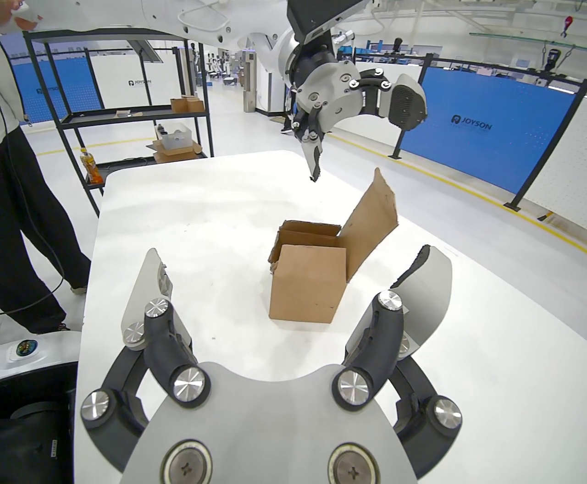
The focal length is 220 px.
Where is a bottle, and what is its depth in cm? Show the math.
Pixel: (86, 156)
Edge pixels: (83, 147), (97, 183)
Size in pixels = sqrt((97 - 83)^2 + (183 - 147)^2) = 39 px
True size: about 20.9 cm
Depth = focal length * true size / size in pixels = 220 * 20.9 / 39 = 117.9 cm
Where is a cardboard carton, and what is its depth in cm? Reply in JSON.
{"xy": [312, 259], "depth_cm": 23.4}
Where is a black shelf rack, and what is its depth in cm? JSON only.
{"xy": [102, 116], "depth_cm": 119.4}
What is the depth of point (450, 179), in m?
2.324
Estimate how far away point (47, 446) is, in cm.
44.5
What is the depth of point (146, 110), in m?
1.354
